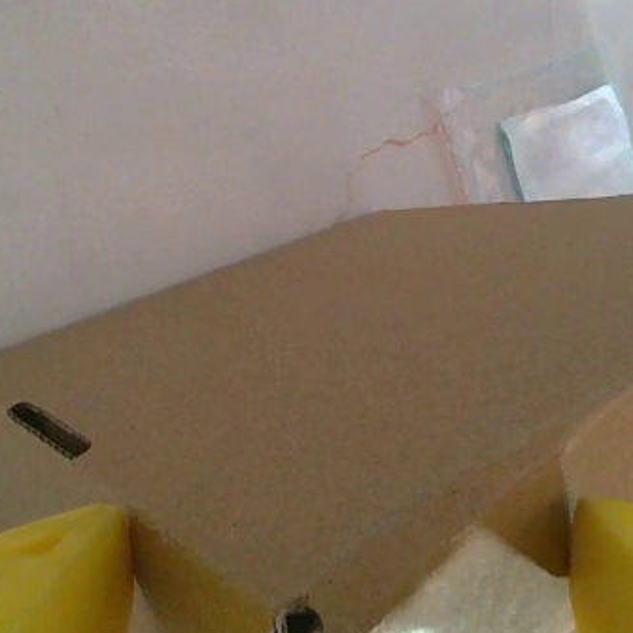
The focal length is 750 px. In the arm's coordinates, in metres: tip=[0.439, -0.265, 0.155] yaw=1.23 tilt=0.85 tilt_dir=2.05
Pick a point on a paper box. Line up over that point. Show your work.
Paper box: pixel (307, 416)
Spot straight below the gripper: (348, 541)
Offset right in the image ≈ 0.003 m
Offset up in the image ≈ 0.015 m
Image right, in the arm's axes = (cos(yaw), sin(yaw)) = (cos(1.23), sin(1.23)) = (0.334, 0.942)
Image up, in the arm's axes = (-sin(yaw), cos(yaw)) = (-0.942, 0.334)
Move = offset right · image right + offset up · image up = 0.003 · (0.334, 0.942) + 0.015 · (-0.942, 0.334) = (-0.013, 0.008) m
Target = tip + move = (0.439, -0.265) + (-0.013, 0.008) = (0.426, -0.257) m
Length of the move = √((-0.013)² + 0.008²) = 0.015 m
Lined up to begin with (within 0.02 m)? 0.015 < 0.02, so yes
